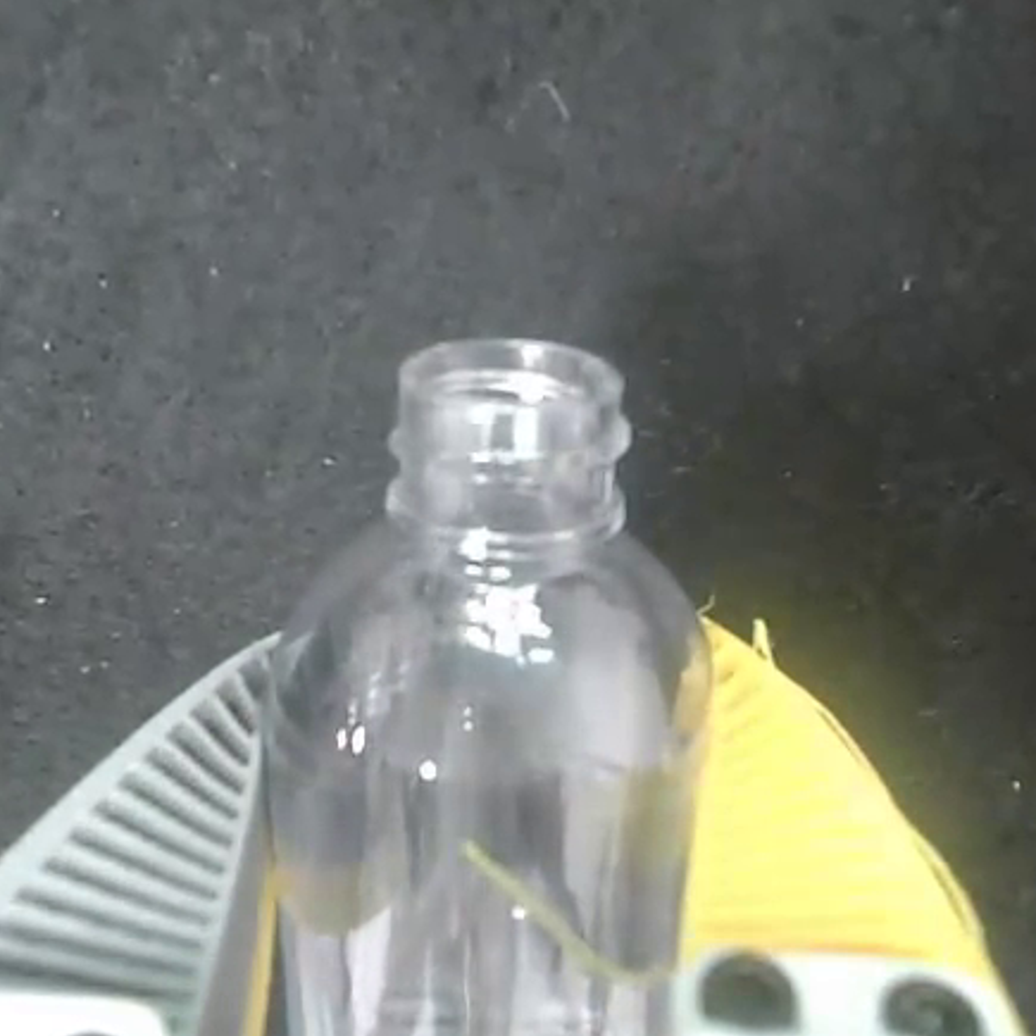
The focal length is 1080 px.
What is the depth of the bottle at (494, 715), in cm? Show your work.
Actual size ≈ 4.3 cm
Edge pixels: (267, 715), (703, 715)
Size in the image = 703 − 267 = 436 px
Depth = focal length × actual size ÷ size in the image = 1080 × 4.3 ÷ 436 = 10.7 cm
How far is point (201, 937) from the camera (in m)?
0.086
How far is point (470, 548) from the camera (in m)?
0.102
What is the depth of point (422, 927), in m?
0.097
